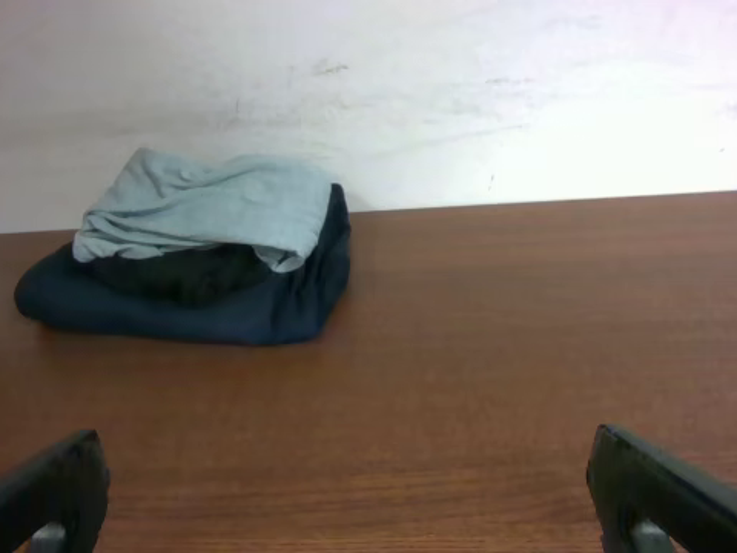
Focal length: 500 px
Operator: What's the sideways correction so the jaws line up with the dark cloth seen at 191,277? Answer in millimetres. Reply in plain English.
Robot: 132 millimetres left, more or less.
Operator: Do we move right or left to line up with the dark blue garment seen at 274,314? Reply in plain English.
Robot: Easy: left.
